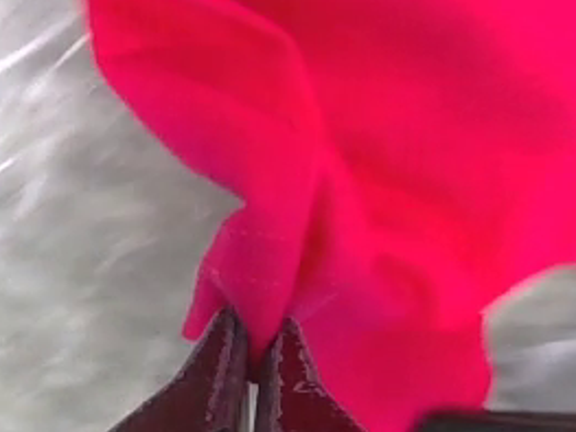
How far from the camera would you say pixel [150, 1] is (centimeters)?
19.2 centimeters.
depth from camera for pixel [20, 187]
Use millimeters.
206 millimeters.
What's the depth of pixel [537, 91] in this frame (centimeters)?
21.1 centimeters.
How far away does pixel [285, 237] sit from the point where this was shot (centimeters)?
16.9 centimeters.
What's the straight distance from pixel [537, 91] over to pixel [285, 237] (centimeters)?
8.3 centimeters.
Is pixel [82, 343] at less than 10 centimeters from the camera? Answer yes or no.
No.
